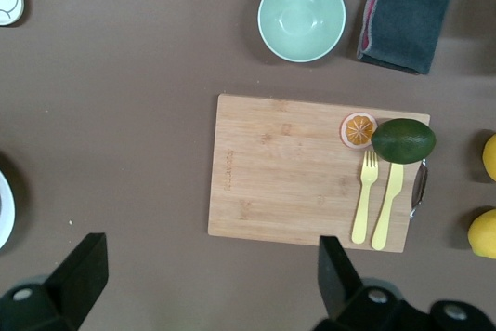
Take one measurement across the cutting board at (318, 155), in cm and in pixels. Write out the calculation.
Real size ≈ 23.6 cm
Edges: (310, 245), (324, 104)
Apparent size = sqrt((324 - 310)^2 + (245 - 104)^2) = 142 px
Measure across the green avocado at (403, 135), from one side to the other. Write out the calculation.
Real size ≈ 6.4 cm
Edges: (403, 118), (403, 164)
Apparent size = 164 - 118 = 46 px
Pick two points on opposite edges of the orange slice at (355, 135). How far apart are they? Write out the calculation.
Real size ≈ 5.7 cm
Edges: (351, 148), (363, 113)
Apparent size = sqrt((363 - 351)^2 + (148 - 113)^2) = 37 px
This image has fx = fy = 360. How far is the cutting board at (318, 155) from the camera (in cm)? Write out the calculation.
Distance from the camera = focal length * real size / apparent size = 360 * 23.6 / 142 = 59.8 cm
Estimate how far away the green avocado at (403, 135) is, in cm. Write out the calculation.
Distance from the camera = focal length * real size / apparent size = 360 * 6.4 / 46 = 50.1 cm
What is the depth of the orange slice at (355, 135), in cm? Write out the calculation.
Distance from the camera = focal length * real size / apparent size = 360 * 5.7 / 37 = 55.5 cm
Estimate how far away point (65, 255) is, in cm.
62.9
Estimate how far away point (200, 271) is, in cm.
62.5
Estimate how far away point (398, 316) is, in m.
0.10
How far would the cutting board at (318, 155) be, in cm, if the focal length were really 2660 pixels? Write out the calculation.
Distance from the camera = focal length * real size / apparent size = 2660 * 23.6 / 142 = 442.1 cm
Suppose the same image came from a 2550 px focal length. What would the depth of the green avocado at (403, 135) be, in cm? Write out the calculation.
Distance from the camera = focal length * real size / apparent size = 2550 * 6.4 / 46 = 354.8 cm
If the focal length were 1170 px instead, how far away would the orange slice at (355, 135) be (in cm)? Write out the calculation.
Distance from the camera = focal length * real size / apparent size = 1170 * 5.7 / 37 = 180.2 cm
